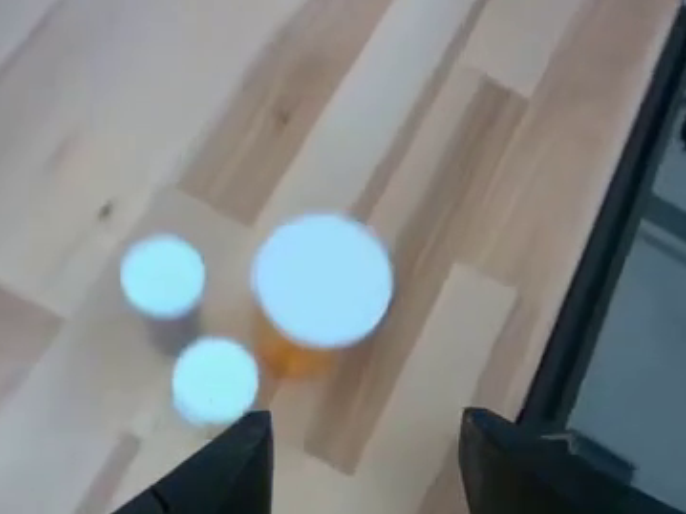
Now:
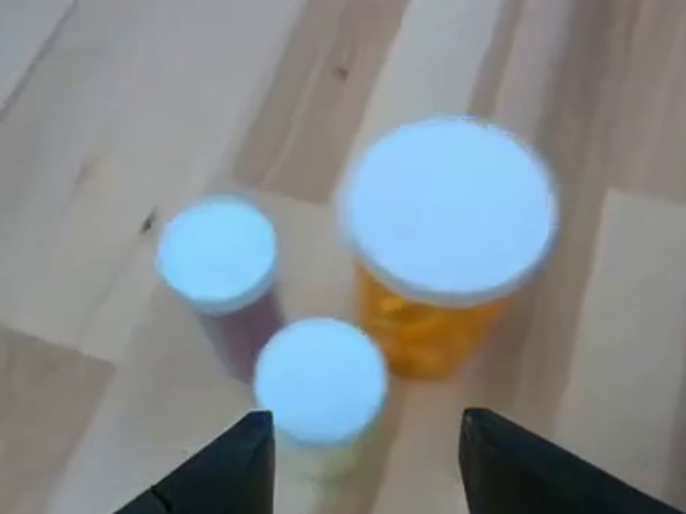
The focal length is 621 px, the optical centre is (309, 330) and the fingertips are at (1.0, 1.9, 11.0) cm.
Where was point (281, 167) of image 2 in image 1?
[222, 187]
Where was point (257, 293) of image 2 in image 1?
[184, 311]
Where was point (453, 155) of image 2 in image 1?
[333, 250]
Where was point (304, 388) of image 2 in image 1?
[206, 389]
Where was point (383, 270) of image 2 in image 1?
[270, 320]
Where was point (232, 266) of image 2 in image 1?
[170, 291]
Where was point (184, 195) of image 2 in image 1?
[139, 194]
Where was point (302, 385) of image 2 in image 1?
[205, 387]
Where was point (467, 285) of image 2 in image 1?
[321, 340]
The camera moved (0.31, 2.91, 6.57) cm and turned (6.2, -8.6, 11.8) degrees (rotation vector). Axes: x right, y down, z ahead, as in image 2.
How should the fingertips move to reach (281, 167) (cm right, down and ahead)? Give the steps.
Match in image 1: (222, 187)
Lens distortion: small
Without the rotation = (222, 187) rotated by (-6.2, 8.6, -11.8) degrees = (296, 268)
Shift in y = 268 - 167 = 101 px
Pixels from centre = 268 - 330 = -62 px
Depth = (focal length × move down - pixels from centre × move ahead) / shift = (621 × 2.91 - (-62) × 6.57) / 101 = (1807.11 - (-407.34)) / 101 = 2214.45 / 101 = 21.9 cm
Right of the camera = (x - centre x) × depth / focal length = (281 - 309) × 21.9 / 621 = -1.0 cm
Down from the camera = (y - centre y) × depth / focal length = (167 - 330) × 21.9 / 621 = -5.7 cm
From the fingertips = (right, down, depth) - fingertips = (-1.0, -5.7, 21.9) - (1.0, 1.9, 11.0) = (-2.0, -7.6, 10.9) cm
Between the fingers? no
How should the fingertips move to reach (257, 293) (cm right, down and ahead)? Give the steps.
Match in image 1: (184, 311)
Lens distortion: small
Without the rotation = (184, 311) rotated by (-6.2, 8.6, -11.8) degrees = (284, 394)
Shift in y = 394 - 293 = 101 px
Pixels from centre = 394 - 330 = 64 px
Depth = (focal length × move down - pixels from centre × move ahead) / shift = (621 × 2.91 - 64 × 6.57) / 101 = (1807.11 - 420.48) / 101 = 1386.63 / 101 = 13.7 cm
Right of the camera = (x - centre x) × depth / focal length = (257 - 309) × 13.7 / 621 = -1.1 cm
Down from the camera = (y - centre y) × depth / focal length = (293 - 330) × 13.7 / 621 = -0.8 cm
From the fingertips = (right, down, depth) - fingertips = (-1.1, -0.8, 13.7) - (1.0, 1.9, 11.0) = (-2.1, -2.7, 2.7) cm
Between the fingers? no
